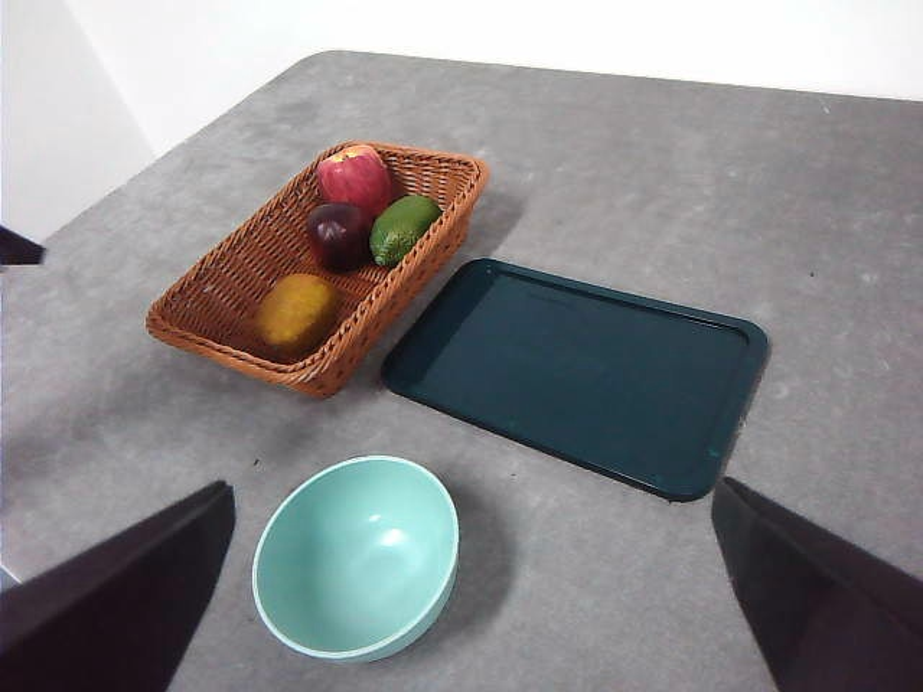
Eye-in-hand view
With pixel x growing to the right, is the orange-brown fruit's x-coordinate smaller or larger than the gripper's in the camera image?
smaller
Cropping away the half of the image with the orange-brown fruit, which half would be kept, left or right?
right
